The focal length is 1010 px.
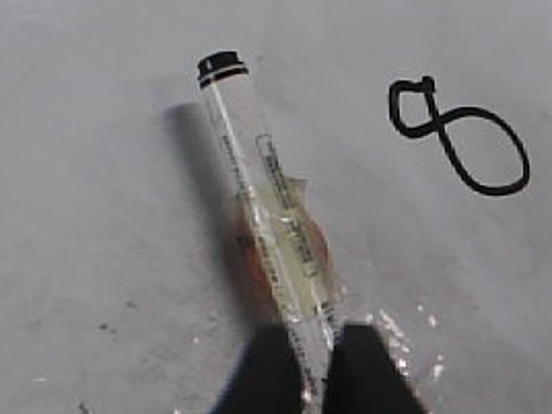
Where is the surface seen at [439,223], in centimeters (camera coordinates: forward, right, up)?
(37.1, 6.0, -0.6)

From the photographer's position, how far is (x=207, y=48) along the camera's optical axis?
332 millimetres

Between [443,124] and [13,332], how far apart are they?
186mm

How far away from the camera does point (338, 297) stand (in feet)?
1.10

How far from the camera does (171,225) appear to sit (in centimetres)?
30.9

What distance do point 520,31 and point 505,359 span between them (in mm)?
145

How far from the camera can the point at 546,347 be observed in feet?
1.26

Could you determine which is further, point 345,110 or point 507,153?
point 507,153

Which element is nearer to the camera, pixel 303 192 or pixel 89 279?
pixel 89 279

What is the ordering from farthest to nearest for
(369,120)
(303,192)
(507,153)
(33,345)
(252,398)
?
(507,153) → (369,120) → (303,192) → (33,345) → (252,398)

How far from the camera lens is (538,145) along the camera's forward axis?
416 mm

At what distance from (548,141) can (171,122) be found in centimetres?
17.9

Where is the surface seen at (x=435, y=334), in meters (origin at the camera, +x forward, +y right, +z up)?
(0.356, 0.055, -0.044)

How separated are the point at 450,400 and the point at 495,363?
27mm

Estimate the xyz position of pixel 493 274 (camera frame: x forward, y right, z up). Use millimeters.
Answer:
(379, 81, -25)

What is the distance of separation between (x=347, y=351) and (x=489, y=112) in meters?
0.31

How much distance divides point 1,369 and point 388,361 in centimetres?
18.6

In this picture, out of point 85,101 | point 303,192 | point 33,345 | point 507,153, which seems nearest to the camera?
point 33,345

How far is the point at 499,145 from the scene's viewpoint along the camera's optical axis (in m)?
0.40

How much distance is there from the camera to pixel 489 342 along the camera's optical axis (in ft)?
1.21

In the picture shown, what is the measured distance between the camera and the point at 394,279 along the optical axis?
35.2cm

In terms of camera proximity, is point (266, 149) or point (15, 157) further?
point (266, 149)

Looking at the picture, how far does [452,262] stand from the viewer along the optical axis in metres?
0.37
